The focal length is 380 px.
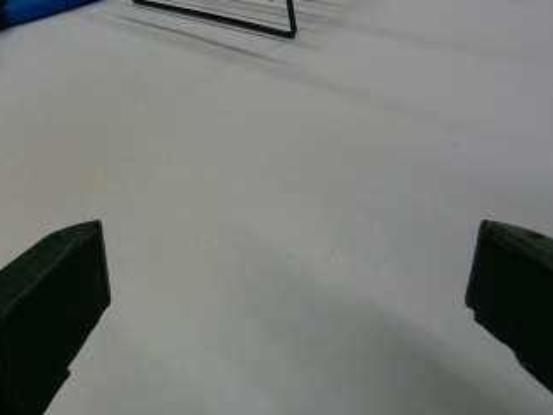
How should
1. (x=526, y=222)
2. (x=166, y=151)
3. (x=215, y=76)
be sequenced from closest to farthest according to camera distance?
(x=526, y=222) < (x=166, y=151) < (x=215, y=76)

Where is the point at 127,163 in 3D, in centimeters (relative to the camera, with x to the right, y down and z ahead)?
(-8.7, -2.6, 21.2)

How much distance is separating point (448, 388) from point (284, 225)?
84 millimetres

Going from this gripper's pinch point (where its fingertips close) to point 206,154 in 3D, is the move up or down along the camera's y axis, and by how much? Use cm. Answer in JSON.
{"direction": "up", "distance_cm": 3.5}

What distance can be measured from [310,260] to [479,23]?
0.621 feet

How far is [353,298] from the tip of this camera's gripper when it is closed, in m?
0.049

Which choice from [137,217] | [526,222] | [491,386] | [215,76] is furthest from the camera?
[215,76]

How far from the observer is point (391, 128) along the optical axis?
19.3 centimetres

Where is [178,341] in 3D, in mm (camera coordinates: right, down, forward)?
(-38, 52, 143)

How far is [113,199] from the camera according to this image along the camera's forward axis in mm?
196

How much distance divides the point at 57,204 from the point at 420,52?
0.227 metres

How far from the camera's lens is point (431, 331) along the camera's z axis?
131 millimetres

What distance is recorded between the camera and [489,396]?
0.384 feet

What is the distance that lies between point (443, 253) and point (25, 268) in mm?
137

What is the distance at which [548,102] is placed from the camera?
0.185 metres

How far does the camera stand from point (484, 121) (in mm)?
185

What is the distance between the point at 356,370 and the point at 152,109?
19.6 cm

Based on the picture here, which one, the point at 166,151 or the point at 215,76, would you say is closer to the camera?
the point at 166,151

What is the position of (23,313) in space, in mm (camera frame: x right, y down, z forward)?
(-41, 17, 58)

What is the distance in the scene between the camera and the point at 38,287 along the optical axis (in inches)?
2.44

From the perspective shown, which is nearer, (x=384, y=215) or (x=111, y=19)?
(x=384, y=215)

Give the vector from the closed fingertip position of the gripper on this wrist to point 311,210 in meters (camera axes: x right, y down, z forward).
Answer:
(0.014, -0.005, 0.058)

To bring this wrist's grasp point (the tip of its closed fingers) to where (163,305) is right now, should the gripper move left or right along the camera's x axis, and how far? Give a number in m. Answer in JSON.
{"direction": "left", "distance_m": 0.048}

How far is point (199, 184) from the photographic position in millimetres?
192

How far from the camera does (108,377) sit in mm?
138

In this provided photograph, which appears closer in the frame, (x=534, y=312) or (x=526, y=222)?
(x=534, y=312)

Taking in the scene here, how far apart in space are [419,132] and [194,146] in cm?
11.8
